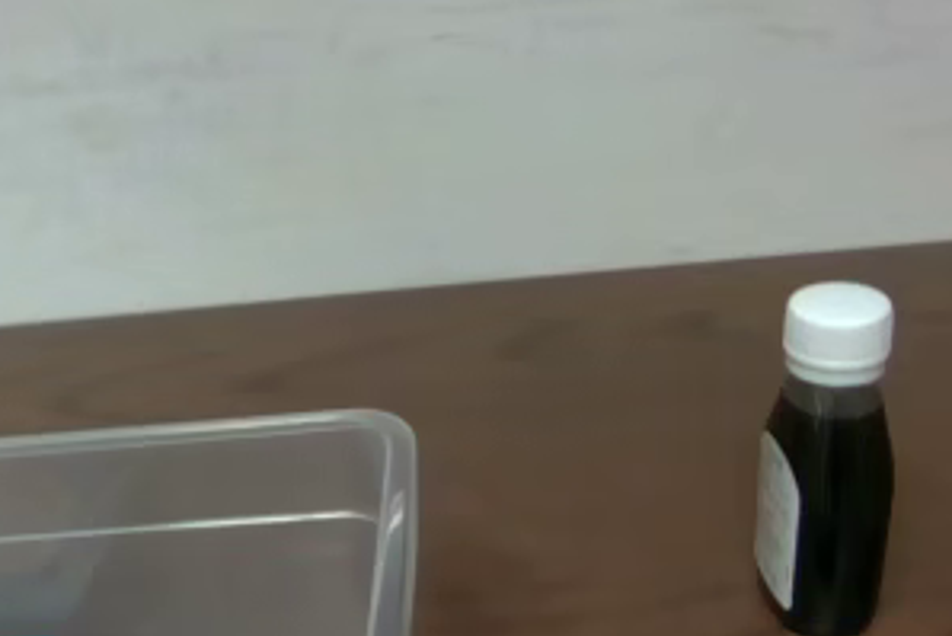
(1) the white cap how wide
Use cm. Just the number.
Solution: 2.8
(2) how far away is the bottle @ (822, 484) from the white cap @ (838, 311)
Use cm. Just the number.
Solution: 5.4
